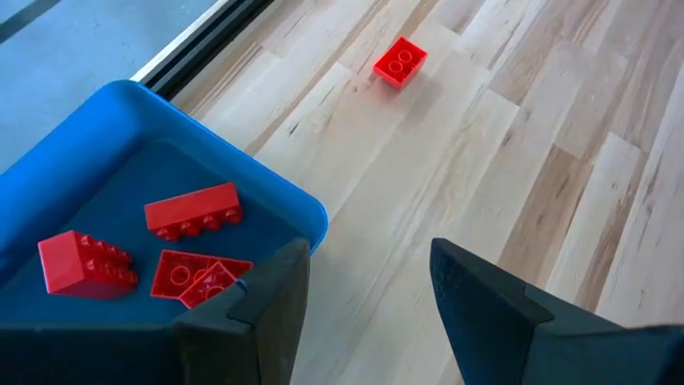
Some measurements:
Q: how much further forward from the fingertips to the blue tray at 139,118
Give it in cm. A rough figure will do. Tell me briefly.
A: 18 cm in the pointing direction.
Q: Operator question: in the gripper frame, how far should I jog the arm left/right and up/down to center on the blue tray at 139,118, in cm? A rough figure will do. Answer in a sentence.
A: Move the gripper 17 cm left and 2 cm up.
